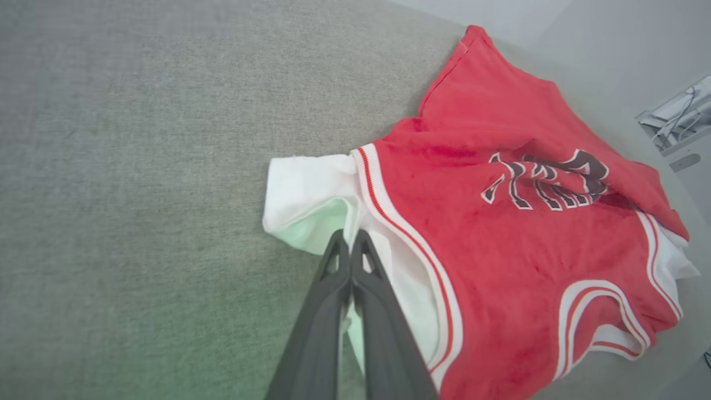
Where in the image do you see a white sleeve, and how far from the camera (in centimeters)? (x=303, y=185), 14.6 cm
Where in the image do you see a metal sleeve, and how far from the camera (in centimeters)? I don't see any metal sleeve in this image.
